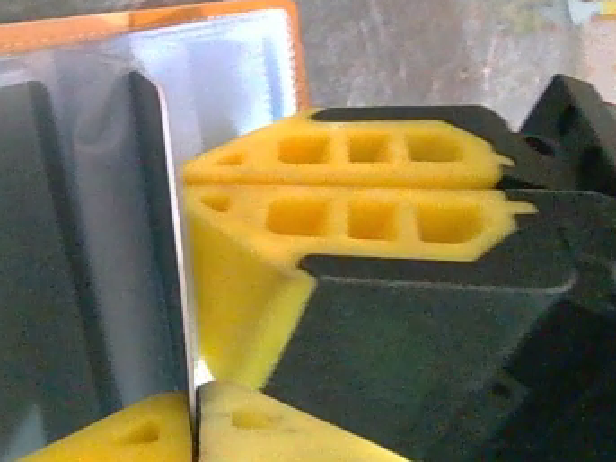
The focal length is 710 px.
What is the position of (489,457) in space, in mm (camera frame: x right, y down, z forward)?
(32, 40, 137)

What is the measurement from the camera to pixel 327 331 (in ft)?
0.37

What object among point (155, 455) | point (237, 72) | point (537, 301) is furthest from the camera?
point (237, 72)

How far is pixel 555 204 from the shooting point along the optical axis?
0.406ft

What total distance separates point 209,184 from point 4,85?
4.1 centimetres

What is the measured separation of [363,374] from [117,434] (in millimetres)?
50

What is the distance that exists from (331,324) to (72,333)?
47mm

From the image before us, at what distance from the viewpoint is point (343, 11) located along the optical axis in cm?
22.2

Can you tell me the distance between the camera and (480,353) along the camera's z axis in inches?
4.49

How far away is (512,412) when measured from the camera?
0.428ft

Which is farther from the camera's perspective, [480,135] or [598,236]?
[480,135]

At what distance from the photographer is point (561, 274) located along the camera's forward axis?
110 mm

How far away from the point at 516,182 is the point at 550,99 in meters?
0.04

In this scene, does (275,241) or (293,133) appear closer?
(275,241)

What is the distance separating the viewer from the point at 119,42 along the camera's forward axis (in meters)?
0.13

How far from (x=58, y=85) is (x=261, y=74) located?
60 mm

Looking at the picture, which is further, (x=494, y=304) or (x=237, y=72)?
(x=237, y=72)

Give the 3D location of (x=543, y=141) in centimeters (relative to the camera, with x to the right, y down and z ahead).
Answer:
(4.7, -1.9, 15.1)

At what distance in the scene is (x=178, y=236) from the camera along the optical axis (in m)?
0.12

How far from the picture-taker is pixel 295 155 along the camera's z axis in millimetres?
142

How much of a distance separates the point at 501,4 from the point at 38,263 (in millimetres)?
346

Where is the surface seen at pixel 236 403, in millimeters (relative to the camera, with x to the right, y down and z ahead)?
(-9, 20, 86)

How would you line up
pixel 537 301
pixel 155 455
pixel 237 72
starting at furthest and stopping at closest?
pixel 237 72, pixel 537 301, pixel 155 455
